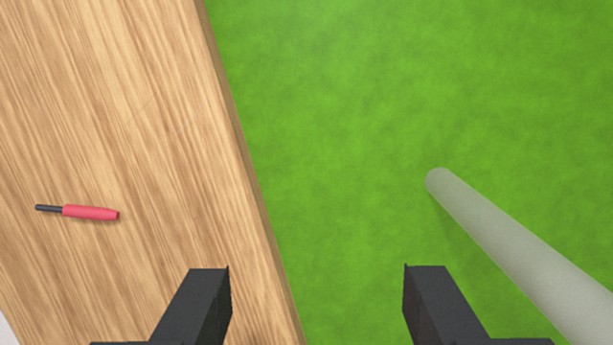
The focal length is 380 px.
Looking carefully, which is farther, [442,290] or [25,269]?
[25,269]

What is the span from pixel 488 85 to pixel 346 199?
534 mm

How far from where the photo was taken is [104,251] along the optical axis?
0.792ft

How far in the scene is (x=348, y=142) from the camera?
116.5cm

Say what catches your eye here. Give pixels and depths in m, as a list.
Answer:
- plug (81, 212): 0.227 m

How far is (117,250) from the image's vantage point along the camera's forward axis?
241 mm

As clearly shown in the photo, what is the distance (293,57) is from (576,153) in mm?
898

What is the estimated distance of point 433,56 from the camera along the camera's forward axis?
1.095 meters

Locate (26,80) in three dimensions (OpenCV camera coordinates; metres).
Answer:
(-0.157, -0.052, 0.214)

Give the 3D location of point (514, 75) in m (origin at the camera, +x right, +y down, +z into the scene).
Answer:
(0.600, -0.280, 1.105)

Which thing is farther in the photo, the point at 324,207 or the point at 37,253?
the point at 324,207

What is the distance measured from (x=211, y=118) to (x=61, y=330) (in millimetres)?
180

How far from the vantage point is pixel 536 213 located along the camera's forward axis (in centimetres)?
121.3

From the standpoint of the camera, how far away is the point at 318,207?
122.1 cm

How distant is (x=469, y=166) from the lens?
1177mm

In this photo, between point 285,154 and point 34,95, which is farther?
point 285,154

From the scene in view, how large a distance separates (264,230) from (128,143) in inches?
3.75

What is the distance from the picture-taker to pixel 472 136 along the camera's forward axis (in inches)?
45.41
